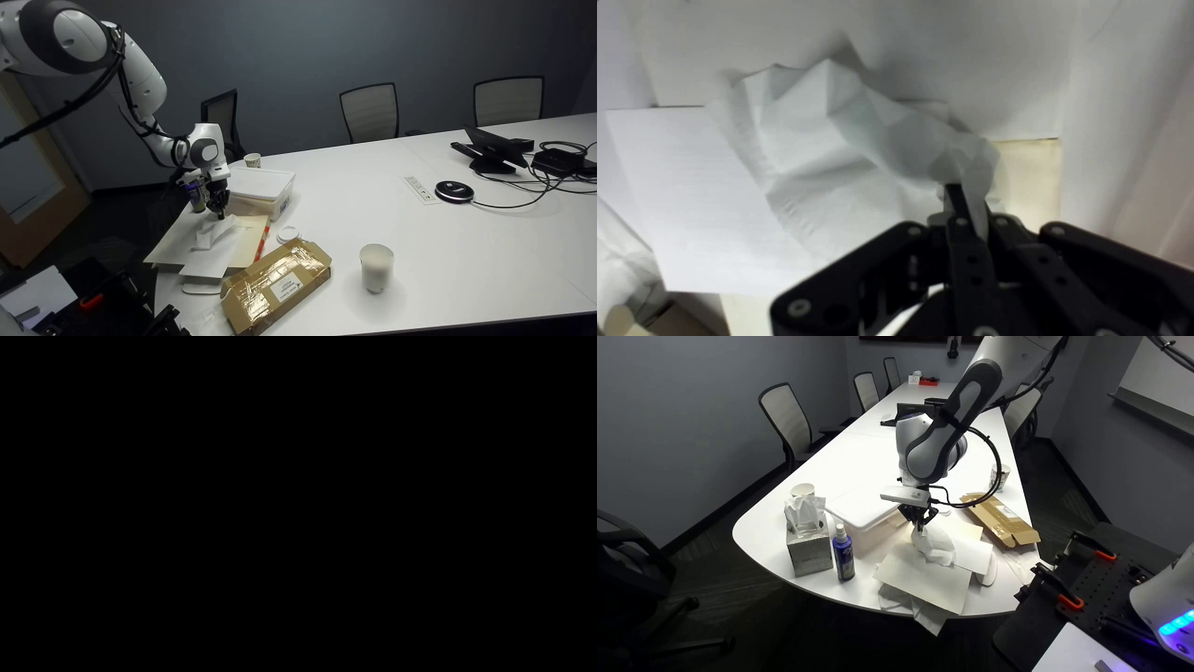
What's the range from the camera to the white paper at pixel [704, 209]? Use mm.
224 mm

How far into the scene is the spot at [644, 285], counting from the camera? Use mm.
309 mm

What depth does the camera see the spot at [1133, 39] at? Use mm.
172 mm

